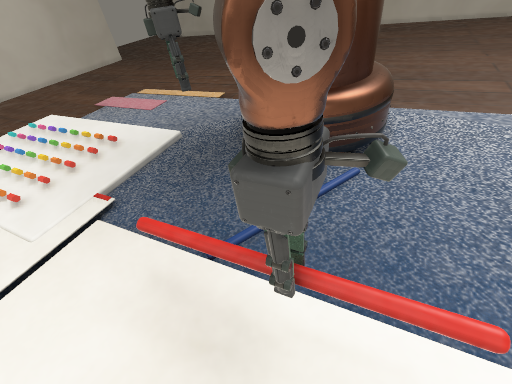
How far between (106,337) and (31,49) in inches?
97.32

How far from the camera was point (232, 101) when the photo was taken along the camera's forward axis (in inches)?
49.87

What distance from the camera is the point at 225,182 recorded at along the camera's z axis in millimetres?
753

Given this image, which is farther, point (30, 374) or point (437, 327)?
point (30, 374)

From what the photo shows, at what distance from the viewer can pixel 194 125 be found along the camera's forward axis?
1.096m

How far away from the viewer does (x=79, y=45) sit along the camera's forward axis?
219.7 cm

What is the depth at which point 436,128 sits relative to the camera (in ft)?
2.784

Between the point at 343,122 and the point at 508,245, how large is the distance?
1.459ft

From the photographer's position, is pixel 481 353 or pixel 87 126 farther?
pixel 87 126

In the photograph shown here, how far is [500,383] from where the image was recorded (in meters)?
0.318

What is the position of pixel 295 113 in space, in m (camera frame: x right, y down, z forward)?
(0.025, -0.049, 0.159)

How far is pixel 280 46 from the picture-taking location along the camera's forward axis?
0.132 meters

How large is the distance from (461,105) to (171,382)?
125.3 cm

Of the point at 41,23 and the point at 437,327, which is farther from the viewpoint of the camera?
the point at 41,23

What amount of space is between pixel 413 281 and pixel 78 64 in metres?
2.859

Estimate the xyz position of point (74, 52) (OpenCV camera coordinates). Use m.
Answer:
(-1.566, -1.204, 2.173)

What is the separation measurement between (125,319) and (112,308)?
0.130 feet

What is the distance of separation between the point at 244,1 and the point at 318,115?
0.078 m

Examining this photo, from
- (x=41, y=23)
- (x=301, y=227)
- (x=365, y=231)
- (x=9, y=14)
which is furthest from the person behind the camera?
(x=41, y=23)

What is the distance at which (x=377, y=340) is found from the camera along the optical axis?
1.214 feet

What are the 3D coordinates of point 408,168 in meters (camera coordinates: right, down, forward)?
(0.427, -0.066, 0.704)

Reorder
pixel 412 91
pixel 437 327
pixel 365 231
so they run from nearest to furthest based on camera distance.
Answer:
pixel 437 327 → pixel 365 231 → pixel 412 91

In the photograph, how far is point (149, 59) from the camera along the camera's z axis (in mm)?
2410
